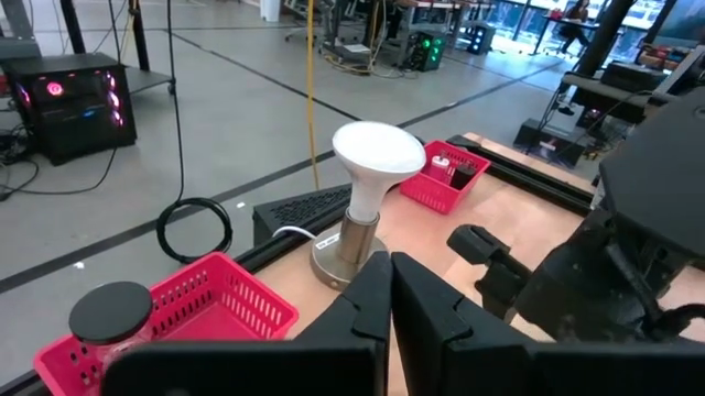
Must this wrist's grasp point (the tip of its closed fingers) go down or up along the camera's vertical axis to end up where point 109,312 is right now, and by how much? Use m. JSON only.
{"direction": "down", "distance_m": 0.053}

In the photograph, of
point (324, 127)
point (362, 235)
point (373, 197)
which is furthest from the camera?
point (324, 127)

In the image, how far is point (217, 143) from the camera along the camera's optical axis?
241.2 centimetres

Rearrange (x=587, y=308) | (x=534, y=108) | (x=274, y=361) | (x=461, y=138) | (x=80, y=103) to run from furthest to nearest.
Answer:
(x=534, y=108), (x=80, y=103), (x=461, y=138), (x=587, y=308), (x=274, y=361)

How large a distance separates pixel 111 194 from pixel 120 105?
0.632 metres

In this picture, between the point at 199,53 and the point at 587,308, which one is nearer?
the point at 587,308

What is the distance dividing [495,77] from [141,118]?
454.3cm

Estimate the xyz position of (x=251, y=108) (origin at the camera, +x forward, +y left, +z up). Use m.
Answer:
(3.005, 0.877, 0.789)

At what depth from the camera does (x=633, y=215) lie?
14.9cm

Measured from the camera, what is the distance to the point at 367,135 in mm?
348

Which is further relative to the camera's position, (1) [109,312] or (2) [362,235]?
(2) [362,235]

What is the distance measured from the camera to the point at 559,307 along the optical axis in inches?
7.29

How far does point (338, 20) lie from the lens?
4.736m

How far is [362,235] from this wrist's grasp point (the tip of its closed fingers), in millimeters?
287

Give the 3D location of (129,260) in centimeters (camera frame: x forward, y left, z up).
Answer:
(146.3, 93.5, -24.2)

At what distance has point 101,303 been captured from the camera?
231 millimetres

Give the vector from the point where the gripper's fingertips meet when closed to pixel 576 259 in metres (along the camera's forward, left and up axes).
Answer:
(0.090, -0.115, -0.013)

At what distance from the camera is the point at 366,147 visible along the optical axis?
12.94 inches

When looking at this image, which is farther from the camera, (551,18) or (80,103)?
(551,18)

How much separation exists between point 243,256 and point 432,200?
30.9 centimetres

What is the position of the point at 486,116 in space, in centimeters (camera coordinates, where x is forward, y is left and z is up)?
(380.7, -139.9, 91.8)

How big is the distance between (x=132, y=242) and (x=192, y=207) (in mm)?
338

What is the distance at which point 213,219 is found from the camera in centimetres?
176.9

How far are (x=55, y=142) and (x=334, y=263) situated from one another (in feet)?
7.328

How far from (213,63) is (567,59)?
4.832 meters

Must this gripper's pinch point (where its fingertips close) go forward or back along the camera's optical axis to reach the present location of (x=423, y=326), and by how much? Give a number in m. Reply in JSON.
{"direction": "back", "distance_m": 0.039}

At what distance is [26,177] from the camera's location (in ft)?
5.876
